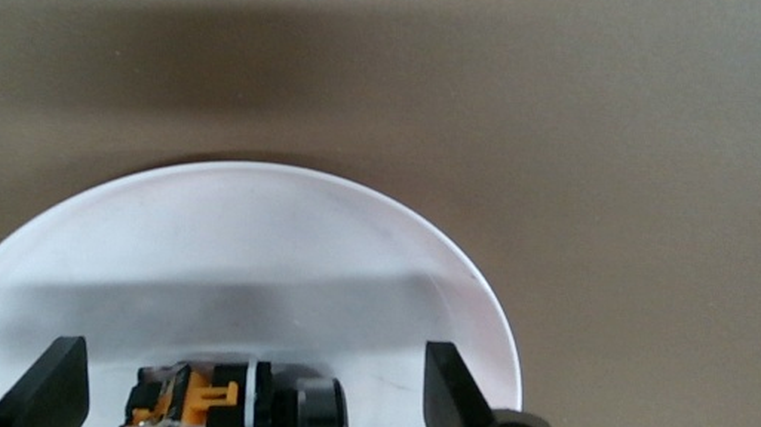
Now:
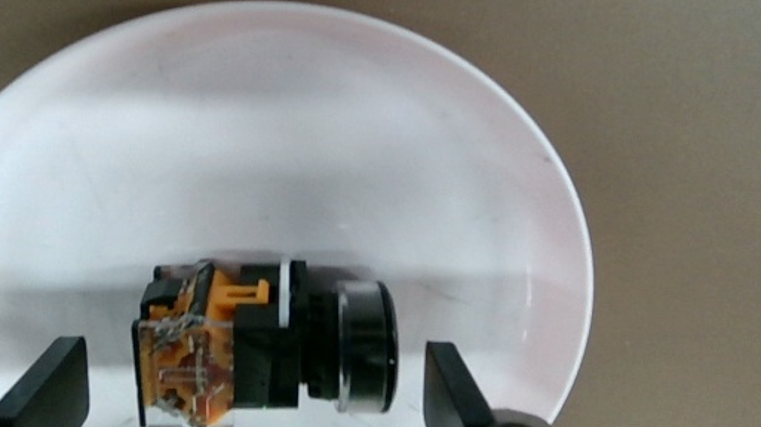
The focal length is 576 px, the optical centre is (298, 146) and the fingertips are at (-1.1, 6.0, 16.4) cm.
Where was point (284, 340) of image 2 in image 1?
out of view
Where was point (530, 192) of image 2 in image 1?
[463, 295]
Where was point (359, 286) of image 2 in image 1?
[316, 383]
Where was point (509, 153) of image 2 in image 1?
[444, 266]
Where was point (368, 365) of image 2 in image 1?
out of view
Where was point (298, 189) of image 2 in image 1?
[265, 299]
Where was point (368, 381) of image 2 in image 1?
out of view
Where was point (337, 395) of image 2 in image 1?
out of view
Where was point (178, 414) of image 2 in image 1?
out of view
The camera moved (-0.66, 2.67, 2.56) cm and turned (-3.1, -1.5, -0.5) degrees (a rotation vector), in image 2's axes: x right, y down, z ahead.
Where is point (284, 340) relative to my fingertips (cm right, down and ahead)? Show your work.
Same point in image 1: out of view, so can't triangulate
Depth ≈ 14.2 cm
Right of the camera = (x - centre x) * depth / focal length = (284 - 298) * 14.2 / 576 = -0.3 cm
Down from the camera = (y - centre y) * depth / focal length = (340 - 146) * 14.2 / 576 = 4.8 cm
From the fingertips = (right, down, depth) - fingertips = (-0.3, 4.8, 14.2) - (-1.1, 6.0, 16.4) = (0.8, -1.2, -2.2) cm
Would the fingertips close on that exact spot? maybe
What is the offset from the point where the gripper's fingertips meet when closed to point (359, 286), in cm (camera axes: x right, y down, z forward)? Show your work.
Same point in image 1: (316, 383)
Lens distortion: small
With the camera's turn undone = (316, 383) rotated by (3.1, 1.5, 0.5) degrees = (329, 348)
Disparity in y = 348 - 286 = 62 px
Pixels from centre = 348 - 146 = 202 px
Depth = (focal length * move down - pixels from centre * move ahead) / disparity = (576 * 2.67 - 202 * 2.56) / 62 = (1537.92 - 517.12) / 62 = 1020.8 / 62 = 16.5 cm
Right of the camera = (x - centre x) * depth / focal length = (359 - 298) * 16.5 / 576 = 1.7 cm
Down from the camera = (y - centre y) * depth / focal length = (286 - 146) * 16.5 / 576 = 4.0 cm
From the fingertips = (right, down, depth) - fingertips = (1.7, 4.0, 16.5) - (-1.1, 6.0, 16.4) = (2.8, -2.0, 0.1) cm
Would the fingertips close on that exact spot? no
